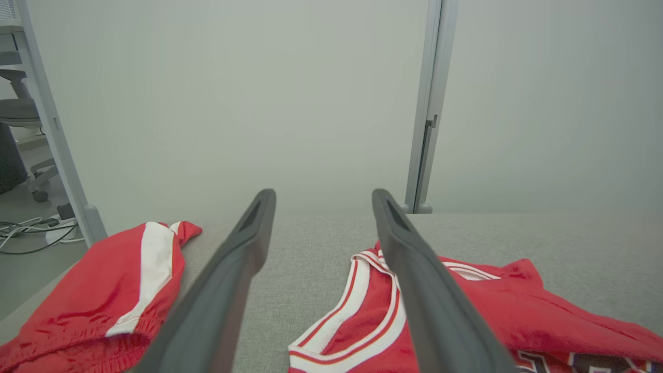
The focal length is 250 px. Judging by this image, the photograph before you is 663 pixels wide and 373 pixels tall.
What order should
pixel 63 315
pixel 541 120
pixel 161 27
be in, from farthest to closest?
1. pixel 541 120
2. pixel 161 27
3. pixel 63 315

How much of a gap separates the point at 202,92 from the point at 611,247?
85.7 centimetres

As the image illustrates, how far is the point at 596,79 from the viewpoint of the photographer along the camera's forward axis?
2.080 feet

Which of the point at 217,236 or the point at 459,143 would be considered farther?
the point at 459,143

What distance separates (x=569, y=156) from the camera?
0.711 meters

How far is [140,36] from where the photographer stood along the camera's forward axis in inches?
23.37

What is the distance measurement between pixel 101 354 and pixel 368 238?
315mm

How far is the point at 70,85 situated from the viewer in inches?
24.75

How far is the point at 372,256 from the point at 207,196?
1.952 feet

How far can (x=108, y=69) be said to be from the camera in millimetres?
618

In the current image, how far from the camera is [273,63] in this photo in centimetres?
62.0

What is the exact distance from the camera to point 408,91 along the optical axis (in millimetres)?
646

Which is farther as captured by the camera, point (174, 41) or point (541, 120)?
point (541, 120)

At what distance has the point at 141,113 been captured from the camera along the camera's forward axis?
2.159 feet

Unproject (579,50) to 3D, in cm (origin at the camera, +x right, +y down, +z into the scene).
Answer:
(62.6, -32.0, 60.9)

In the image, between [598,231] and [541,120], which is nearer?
[598,231]

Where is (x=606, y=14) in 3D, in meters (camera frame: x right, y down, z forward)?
(0.679, -0.401, 0.579)

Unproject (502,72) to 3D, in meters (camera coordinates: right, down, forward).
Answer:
(0.431, -0.265, 0.630)

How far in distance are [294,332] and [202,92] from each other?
0.617 m

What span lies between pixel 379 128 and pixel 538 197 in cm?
54.5

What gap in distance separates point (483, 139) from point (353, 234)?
52.2 cm

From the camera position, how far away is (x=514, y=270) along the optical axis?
27.7cm

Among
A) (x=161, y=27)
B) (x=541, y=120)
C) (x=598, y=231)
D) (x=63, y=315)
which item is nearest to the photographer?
(x=63, y=315)
